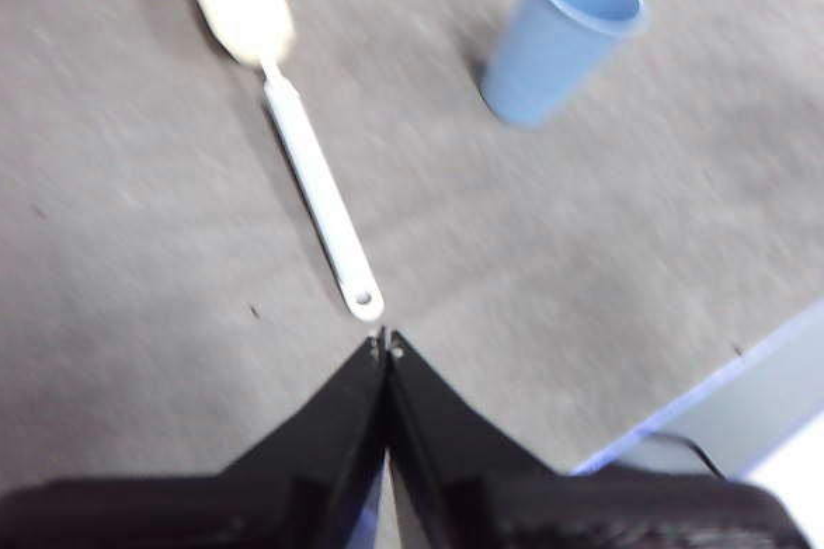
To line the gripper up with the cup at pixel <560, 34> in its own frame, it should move 4.7 inches right and 1.6 inches up.
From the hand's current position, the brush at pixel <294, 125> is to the left.
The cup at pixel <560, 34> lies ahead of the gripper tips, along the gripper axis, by 13.2 inches.
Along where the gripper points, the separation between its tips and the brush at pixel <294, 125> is 10.8 inches.
